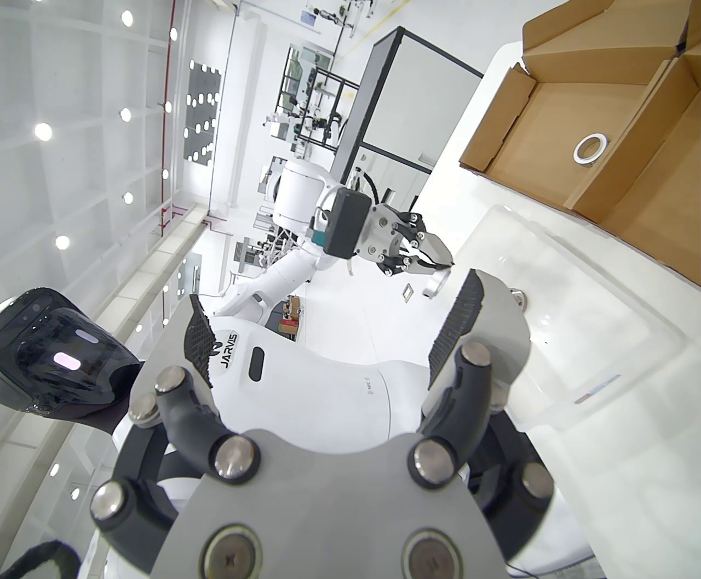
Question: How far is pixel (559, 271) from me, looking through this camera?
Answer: around 39.7 cm

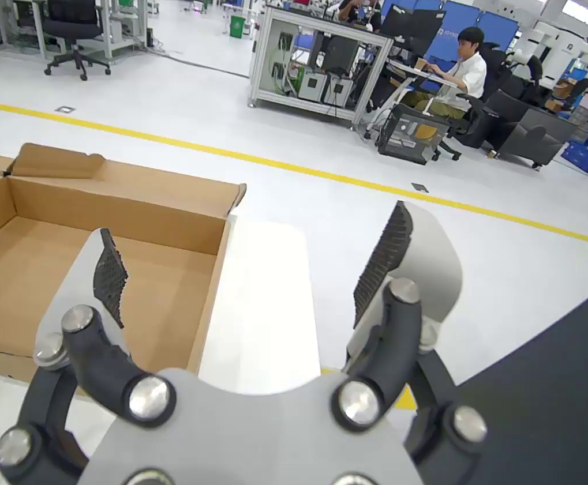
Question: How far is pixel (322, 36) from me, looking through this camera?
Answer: around 279.1 cm

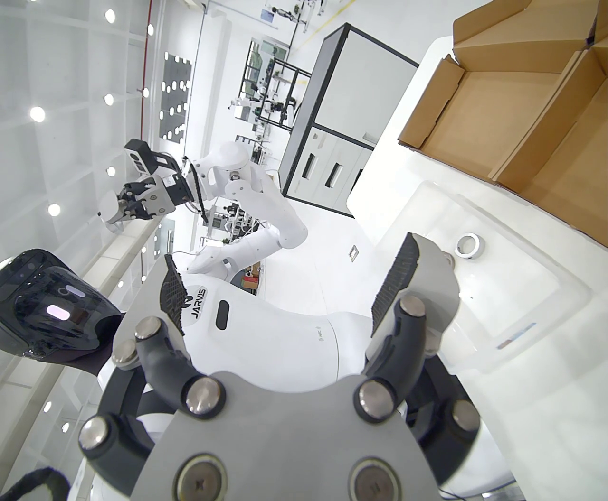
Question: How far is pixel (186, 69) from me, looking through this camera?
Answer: around 463.7 cm

